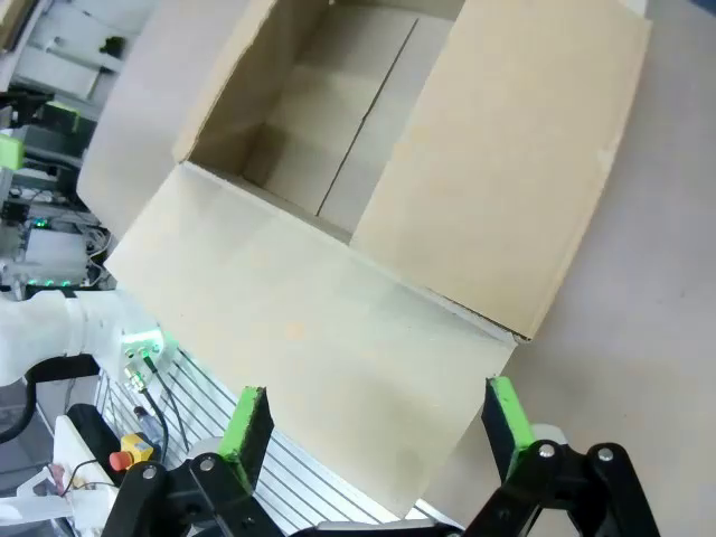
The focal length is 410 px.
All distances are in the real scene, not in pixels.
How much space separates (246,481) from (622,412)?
1.046 feet

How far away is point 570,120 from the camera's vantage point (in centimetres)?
20.7

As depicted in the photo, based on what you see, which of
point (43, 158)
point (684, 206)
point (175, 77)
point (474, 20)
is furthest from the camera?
point (43, 158)

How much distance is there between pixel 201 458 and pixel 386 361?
0.168 m

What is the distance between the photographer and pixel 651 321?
27.7 centimetres

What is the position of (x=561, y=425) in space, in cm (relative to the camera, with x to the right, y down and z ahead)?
(17.4, 12.8, 30.5)

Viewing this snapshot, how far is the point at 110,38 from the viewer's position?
6.731 ft

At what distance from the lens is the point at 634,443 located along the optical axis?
0.275 metres

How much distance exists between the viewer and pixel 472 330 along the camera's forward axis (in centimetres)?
24.3

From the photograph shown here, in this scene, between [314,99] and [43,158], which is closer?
[314,99]

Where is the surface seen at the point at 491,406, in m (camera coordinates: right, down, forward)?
(0.046, 0.045, 0.131)

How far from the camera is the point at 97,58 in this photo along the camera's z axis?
1.428 meters

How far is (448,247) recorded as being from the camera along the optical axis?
22.6 centimetres

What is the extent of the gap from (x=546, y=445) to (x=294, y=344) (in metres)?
0.200

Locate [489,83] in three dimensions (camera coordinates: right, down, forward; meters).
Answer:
(0.077, -0.116, 0.214)

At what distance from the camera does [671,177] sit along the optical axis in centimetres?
26.9

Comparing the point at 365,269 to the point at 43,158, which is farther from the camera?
the point at 43,158

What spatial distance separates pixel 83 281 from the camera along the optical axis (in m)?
1.970

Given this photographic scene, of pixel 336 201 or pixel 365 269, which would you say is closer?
pixel 365 269

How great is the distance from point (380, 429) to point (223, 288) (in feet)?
0.519

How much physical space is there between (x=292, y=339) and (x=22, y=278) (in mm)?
2229

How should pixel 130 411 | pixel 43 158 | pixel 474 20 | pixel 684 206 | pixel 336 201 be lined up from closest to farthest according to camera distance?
pixel 474 20, pixel 684 206, pixel 336 201, pixel 130 411, pixel 43 158

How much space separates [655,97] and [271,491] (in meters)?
0.749
